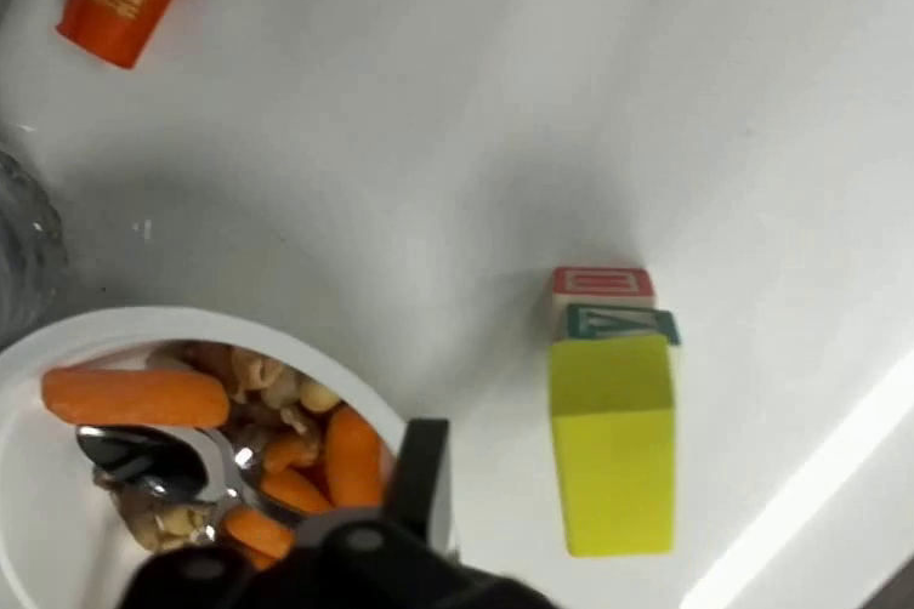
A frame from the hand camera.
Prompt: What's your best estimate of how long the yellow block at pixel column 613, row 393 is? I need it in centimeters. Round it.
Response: 5 cm

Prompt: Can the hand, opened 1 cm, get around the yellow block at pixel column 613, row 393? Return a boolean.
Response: false

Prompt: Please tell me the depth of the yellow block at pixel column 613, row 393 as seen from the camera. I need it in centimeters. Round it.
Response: 20 cm

